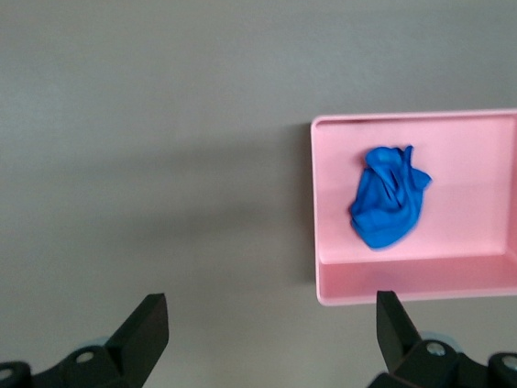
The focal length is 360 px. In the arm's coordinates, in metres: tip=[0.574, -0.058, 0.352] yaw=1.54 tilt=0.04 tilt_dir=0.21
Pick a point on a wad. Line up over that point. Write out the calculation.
Wad: pixel (389, 197)
Going straight down, the gripper lands at: (283, 170)
Gap right in the image: about 0.147 m
Gap up in the image: about -0.033 m
Image right, in the arm's axes = (cos(yaw), sin(yaw)) = (cos(1.54), sin(1.54)) = (0.031, 1.000)
Image up, in the arm's axes = (-sin(yaw), cos(yaw)) = (-1.000, 0.031)
Move = gap right * image right + gap up * image up = 0.147 * (0.031, 1.000) + (-0.033) * (-1.000, 0.031) = (0.038, 0.146) m
New position = tip + move = (0.574, -0.058) + (0.038, 0.146) = (0.612, 0.088) m
Length of the move = sqrt(0.038^2 + 0.146^2) = 0.151 m
Lined up before moving (within 0.02 m)? 0.151 >= 0.02, so no
